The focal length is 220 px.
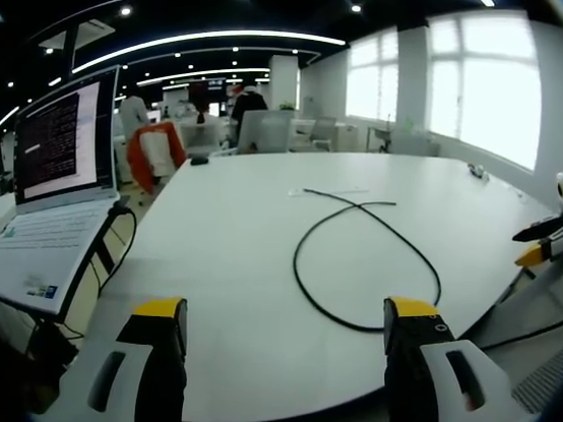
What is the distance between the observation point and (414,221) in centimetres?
53.7

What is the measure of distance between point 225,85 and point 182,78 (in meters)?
3.336

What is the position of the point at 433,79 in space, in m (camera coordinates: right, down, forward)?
(1.979, -1.685, 1.871)

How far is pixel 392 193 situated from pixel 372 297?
51.5 cm

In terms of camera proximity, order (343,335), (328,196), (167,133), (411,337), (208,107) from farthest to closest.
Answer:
(208,107) → (167,133) → (328,196) → (343,335) → (411,337)

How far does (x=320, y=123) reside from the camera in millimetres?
2903

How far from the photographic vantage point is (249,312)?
29.8cm

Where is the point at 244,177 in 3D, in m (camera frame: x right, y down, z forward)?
(-0.147, -0.132, 0.835)

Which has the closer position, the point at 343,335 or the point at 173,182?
the point at 343,335

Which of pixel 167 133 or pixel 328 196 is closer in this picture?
pixel 328 196

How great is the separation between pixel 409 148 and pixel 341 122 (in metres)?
3.099

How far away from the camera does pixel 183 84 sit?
474.3 cm

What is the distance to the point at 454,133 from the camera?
1825 millimetres

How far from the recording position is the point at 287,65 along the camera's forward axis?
4.785 metres

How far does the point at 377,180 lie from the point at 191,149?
90.33 inches

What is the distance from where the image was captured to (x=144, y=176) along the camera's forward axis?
1.988 meters

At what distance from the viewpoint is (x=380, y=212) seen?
1.923ft

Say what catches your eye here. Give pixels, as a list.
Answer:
- open laptop (49, 203)
